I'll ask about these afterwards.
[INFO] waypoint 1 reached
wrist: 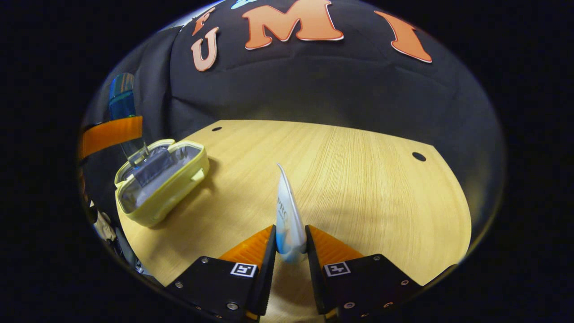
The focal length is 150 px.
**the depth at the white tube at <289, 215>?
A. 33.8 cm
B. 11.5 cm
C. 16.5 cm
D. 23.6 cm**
B

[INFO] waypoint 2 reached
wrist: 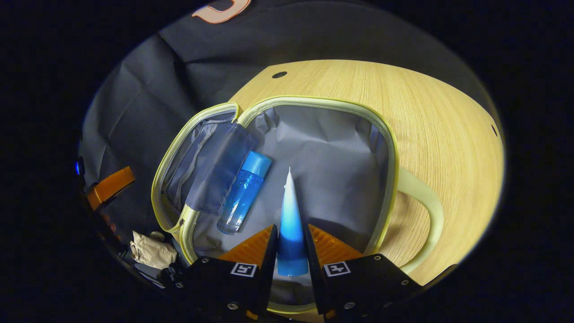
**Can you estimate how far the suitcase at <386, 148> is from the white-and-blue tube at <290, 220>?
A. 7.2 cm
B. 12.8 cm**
B

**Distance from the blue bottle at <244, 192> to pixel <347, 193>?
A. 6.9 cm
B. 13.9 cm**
B

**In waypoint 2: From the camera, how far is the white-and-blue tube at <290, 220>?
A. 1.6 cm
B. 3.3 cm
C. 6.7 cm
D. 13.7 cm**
D

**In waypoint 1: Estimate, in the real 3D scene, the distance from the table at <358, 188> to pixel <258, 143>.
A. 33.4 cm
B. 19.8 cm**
A

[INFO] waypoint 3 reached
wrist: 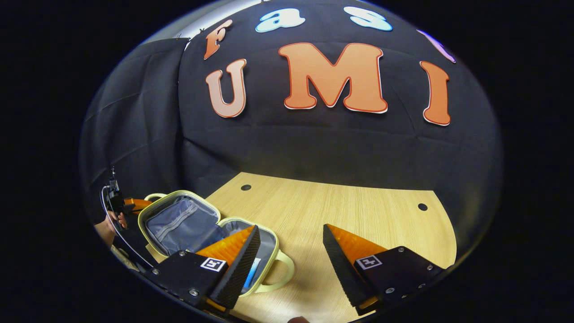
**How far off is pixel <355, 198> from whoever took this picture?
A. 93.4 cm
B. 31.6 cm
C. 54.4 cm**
C

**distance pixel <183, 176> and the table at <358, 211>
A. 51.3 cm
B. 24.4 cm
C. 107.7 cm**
C

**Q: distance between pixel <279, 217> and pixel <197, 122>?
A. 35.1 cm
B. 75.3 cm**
B

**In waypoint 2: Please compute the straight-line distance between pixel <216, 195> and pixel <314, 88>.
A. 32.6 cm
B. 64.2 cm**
A

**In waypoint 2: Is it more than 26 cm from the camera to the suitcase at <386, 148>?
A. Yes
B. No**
B

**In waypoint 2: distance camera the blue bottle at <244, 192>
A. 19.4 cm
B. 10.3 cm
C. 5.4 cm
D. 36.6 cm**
A

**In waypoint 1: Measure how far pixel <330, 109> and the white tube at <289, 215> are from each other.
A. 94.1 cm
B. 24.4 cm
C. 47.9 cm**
C

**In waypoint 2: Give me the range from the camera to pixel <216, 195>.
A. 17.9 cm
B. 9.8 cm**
A

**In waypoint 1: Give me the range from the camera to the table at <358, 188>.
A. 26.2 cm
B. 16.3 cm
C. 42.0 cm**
A

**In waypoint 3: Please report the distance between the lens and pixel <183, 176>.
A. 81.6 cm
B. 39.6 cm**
A

